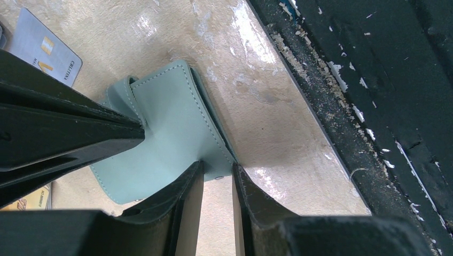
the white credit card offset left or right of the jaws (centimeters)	left by 13.2
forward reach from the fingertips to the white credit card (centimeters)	7.5
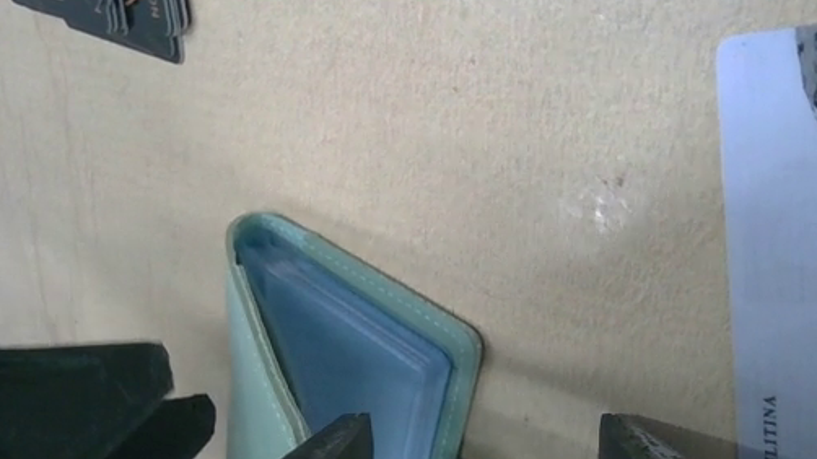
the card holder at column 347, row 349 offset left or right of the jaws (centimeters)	left by 3.3
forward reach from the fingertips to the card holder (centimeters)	3.0
